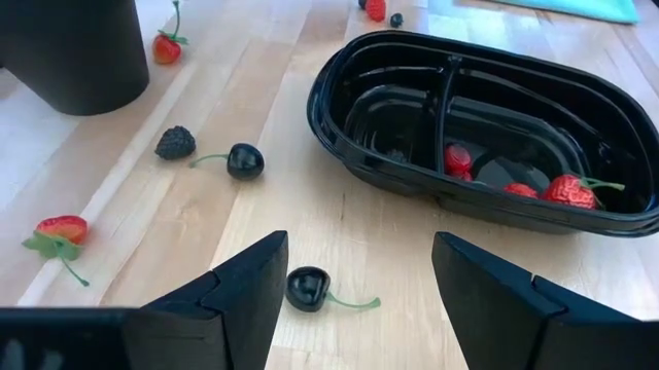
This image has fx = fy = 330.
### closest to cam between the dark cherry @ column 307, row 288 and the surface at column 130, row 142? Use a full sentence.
Out of the dark cherry @ column 307, row 288 and the surface at column 130, row 142, closest to the camera is the dark cherry @ column 307, row 288.

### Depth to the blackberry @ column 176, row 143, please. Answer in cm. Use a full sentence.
The estimated depth of the blackberry @ column 176, row 143 from the camera is 23.4cm.

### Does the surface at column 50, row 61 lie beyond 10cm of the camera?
yes

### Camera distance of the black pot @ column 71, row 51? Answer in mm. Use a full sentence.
The camera sees the black pot @ column 71, row 51 at a depth of 216mm.

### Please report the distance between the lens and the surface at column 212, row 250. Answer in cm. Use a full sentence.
The camera sees the surface at column 212, row 250 at a depth of 20.5cm.

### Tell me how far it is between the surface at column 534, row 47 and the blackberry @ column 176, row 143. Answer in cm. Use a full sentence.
The distance of the surface at column 534, row 47 from the blackberry @ column 176, row 143 is about 39.0cm.

